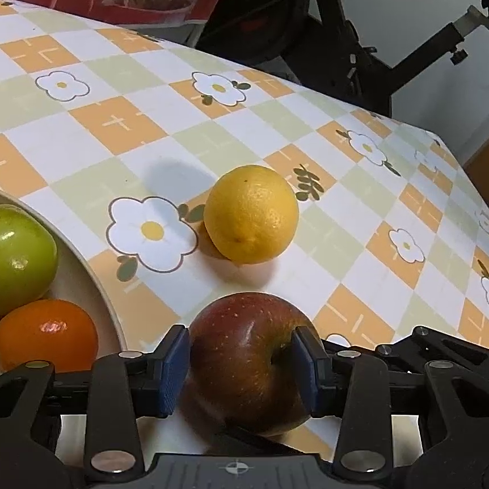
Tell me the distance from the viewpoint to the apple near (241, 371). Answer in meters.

Approximately 0.144 m.

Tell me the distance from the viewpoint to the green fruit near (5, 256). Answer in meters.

Approximately 0.145 m.

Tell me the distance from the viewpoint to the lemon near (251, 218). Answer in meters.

Approximately 0.227 m.

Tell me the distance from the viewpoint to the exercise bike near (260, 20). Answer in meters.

Approximately 1.250 m.

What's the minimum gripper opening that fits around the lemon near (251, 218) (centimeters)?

It measures about 5.4 cm.

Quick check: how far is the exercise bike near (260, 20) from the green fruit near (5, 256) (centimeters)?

Approximately 132.0 cm.

